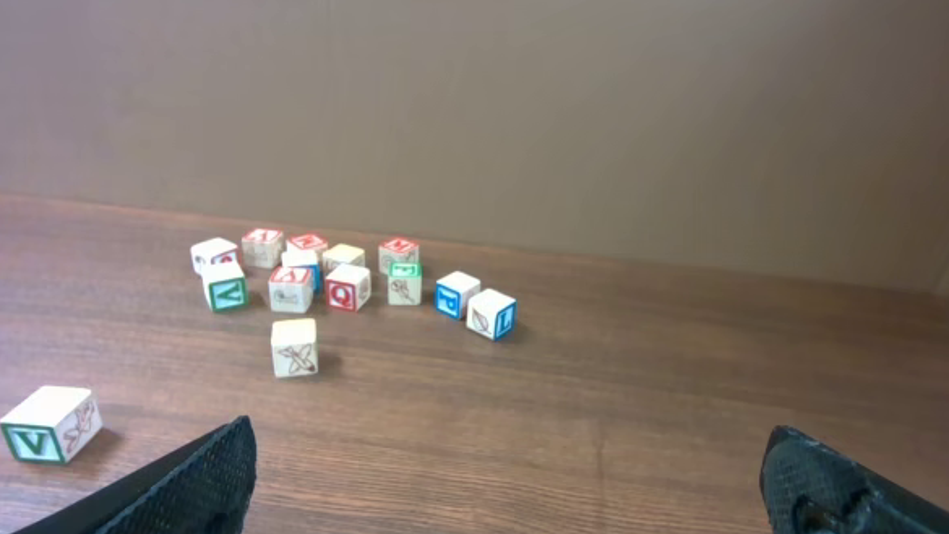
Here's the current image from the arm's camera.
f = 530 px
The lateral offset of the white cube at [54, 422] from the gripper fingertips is 0.252 m to the left.
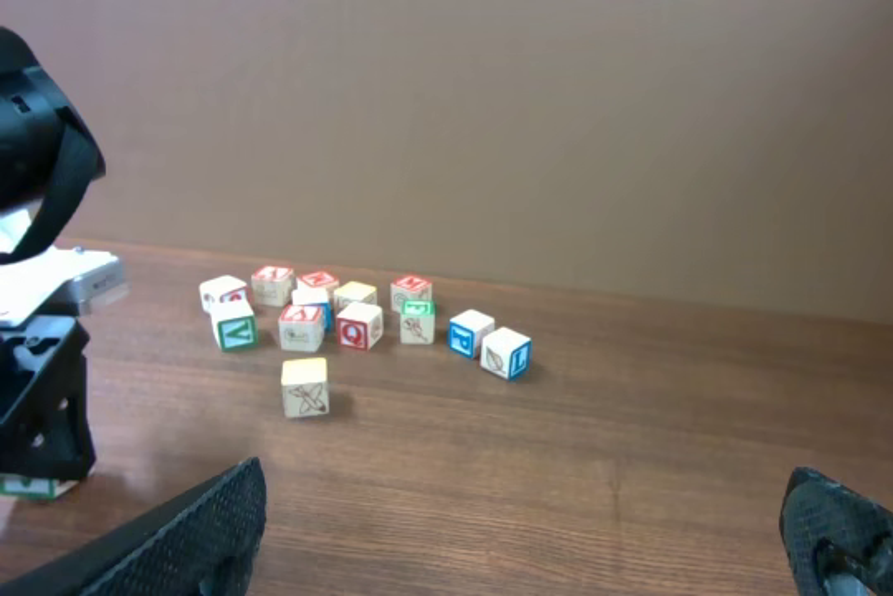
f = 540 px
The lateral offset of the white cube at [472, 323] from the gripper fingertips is 0.049 m to the left.
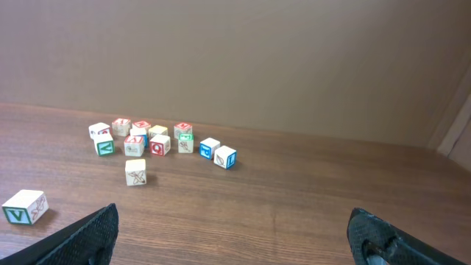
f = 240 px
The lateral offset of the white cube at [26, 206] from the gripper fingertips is 0.252 m to the left.
